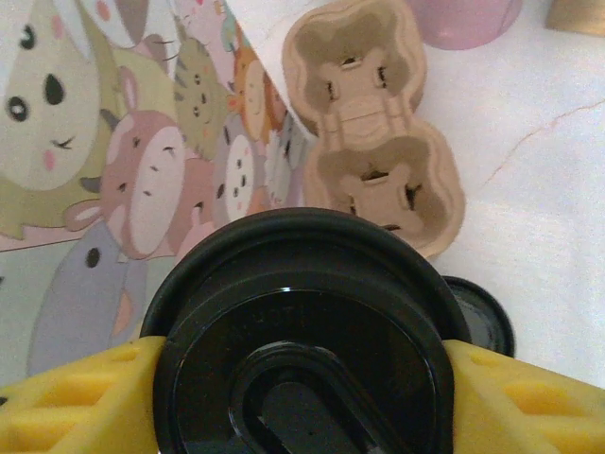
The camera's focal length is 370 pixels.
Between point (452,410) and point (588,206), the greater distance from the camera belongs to point (588,206).
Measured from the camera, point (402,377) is 78 millimetres away.
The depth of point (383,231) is 89 millimetres.
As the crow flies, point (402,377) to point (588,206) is 295 millimetres.
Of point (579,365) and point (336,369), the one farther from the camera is point (579,365).
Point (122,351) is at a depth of 82 millimetres.
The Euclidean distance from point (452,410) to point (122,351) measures 75 millimetres.
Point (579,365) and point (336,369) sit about 282 millimetres from each other.
